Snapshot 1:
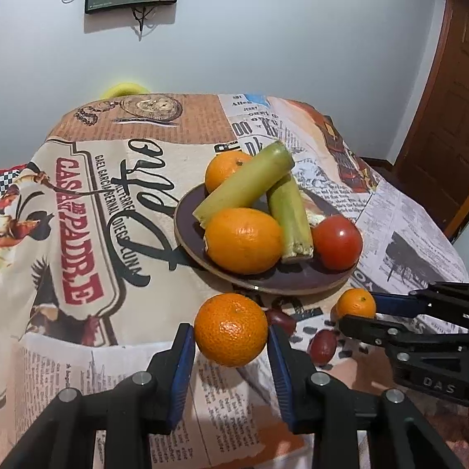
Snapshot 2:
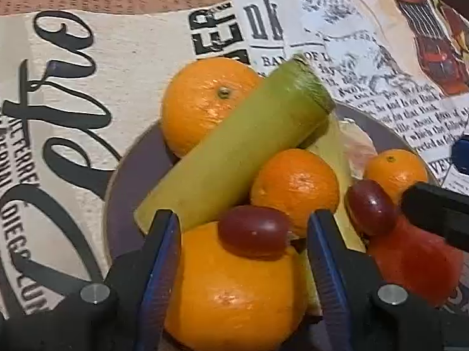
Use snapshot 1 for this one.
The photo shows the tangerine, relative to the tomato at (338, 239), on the left.
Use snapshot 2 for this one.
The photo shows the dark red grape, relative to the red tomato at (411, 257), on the left.
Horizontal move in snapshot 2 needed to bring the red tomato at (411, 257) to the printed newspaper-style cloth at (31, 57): left.
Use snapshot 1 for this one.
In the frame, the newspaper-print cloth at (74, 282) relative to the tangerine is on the left.
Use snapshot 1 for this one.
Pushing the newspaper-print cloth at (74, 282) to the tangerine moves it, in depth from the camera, closer
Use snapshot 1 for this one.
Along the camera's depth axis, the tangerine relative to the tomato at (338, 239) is closer.
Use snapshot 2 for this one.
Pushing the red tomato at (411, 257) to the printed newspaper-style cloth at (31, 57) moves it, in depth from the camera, farther
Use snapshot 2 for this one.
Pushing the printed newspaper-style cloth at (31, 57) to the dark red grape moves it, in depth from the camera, closer
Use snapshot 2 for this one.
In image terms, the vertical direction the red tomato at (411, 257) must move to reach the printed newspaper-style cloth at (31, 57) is up.
